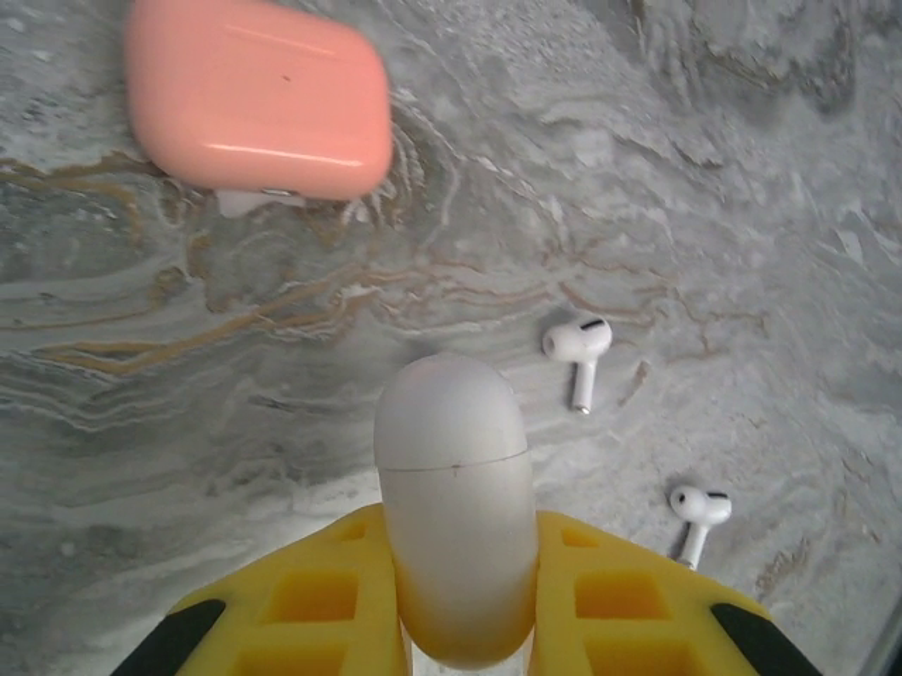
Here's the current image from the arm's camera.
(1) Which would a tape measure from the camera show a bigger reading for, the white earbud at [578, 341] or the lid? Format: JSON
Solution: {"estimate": "the white earbud"}
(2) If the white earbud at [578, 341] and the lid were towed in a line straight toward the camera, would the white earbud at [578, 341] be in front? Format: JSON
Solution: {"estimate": "no"}
